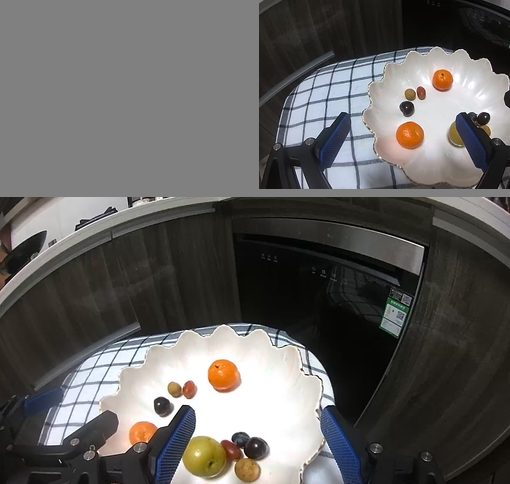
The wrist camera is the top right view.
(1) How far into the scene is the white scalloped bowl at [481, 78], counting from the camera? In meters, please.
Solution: About 0.266m
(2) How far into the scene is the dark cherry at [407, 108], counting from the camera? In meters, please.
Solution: About 0.245m
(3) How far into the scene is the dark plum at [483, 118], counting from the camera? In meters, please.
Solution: About 0.206m
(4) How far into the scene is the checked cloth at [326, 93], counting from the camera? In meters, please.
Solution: About 0.305m
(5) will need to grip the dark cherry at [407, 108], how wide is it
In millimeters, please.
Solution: About 26mm
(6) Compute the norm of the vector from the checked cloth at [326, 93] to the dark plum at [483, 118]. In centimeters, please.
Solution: About 36.0cm
